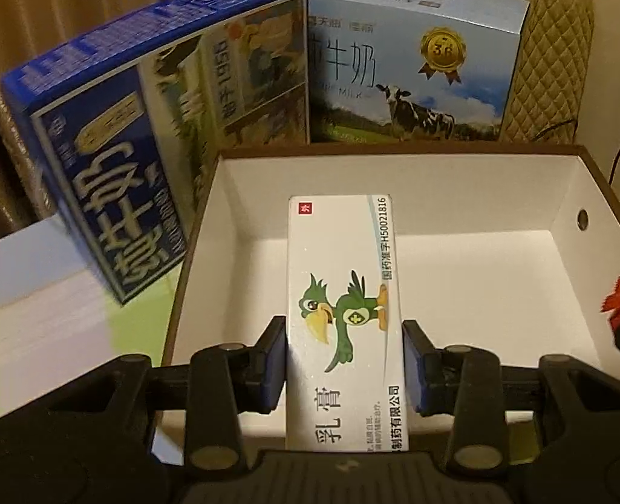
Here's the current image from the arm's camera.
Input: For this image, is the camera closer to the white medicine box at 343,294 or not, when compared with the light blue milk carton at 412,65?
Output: Yes
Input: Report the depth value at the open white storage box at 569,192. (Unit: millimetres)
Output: 392 mm
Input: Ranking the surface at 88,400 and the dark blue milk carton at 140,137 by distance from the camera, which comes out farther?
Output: The dark blue milk carton at 140,137
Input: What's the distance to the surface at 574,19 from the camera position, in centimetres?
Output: 61.9 cm
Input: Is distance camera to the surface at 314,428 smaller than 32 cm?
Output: Yes
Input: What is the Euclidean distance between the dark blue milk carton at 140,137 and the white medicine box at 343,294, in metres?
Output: 0.260 m
